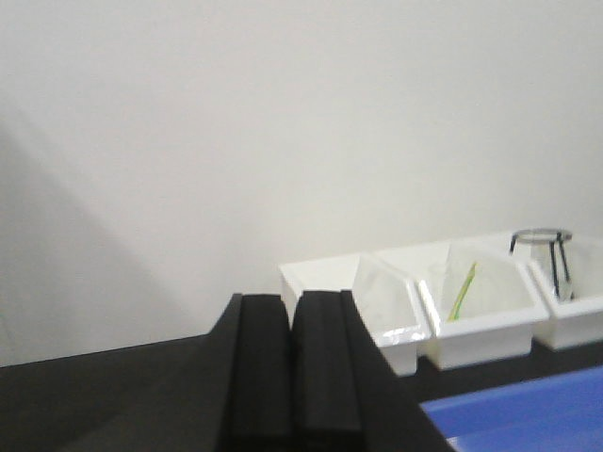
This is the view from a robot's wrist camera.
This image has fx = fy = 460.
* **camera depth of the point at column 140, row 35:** 76.4 cm
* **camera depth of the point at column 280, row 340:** 9.5 cm
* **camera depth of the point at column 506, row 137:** 88.3 cm
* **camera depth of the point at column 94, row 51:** 75.6 cm
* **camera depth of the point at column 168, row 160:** 79.1 cm
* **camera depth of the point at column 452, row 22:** 84.2 cm
